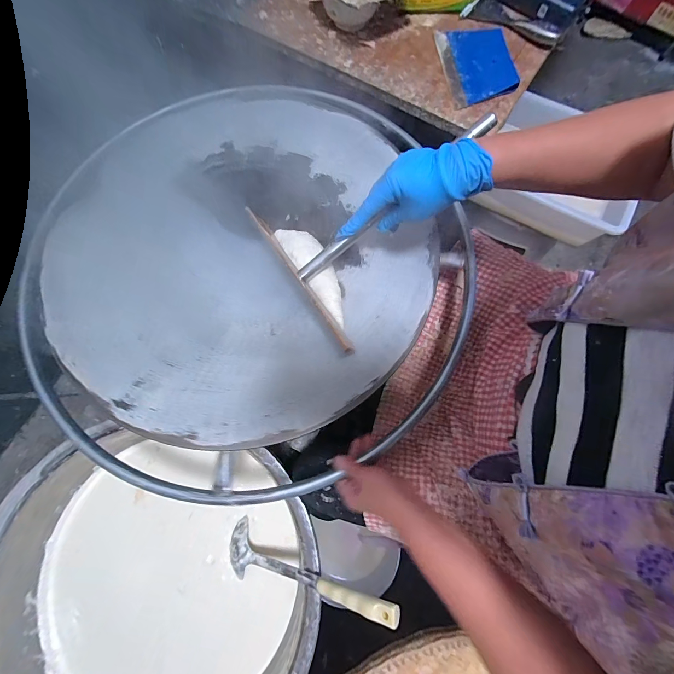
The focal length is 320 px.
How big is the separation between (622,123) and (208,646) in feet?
3.044

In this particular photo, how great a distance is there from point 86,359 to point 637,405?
0.569 meters

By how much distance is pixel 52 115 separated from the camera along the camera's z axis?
97.2 cm

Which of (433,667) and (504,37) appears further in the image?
(504,37)

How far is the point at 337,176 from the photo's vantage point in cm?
50.4

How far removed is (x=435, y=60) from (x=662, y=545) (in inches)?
30.68

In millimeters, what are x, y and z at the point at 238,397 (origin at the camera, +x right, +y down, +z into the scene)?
(-127, 79, 407)

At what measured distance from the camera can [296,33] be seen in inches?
25.00

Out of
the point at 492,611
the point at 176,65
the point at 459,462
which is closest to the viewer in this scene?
the point at 492,611

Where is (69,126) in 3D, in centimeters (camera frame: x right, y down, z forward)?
(-85.6, -67.5, 101.0)

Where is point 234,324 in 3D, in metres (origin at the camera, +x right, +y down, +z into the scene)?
(-0.142, -0.017, 0.435)

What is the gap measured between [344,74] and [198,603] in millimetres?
1017

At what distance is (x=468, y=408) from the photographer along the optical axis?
1.606 feet

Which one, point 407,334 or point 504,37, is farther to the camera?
point 504,37

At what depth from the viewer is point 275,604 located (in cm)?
57.0

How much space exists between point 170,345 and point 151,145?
34.8 centimetres

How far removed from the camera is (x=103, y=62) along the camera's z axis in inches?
35.27

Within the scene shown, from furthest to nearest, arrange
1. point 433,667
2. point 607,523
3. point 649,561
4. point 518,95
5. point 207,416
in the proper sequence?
point 518,95 → point 433,667 → point 207,416 → point 607,523 → point 649,561

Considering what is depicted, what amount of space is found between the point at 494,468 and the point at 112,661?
713mm

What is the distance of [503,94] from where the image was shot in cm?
56.9

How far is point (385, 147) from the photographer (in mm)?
519

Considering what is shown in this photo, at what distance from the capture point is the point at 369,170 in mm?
503

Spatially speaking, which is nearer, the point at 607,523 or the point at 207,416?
the point at 607,523
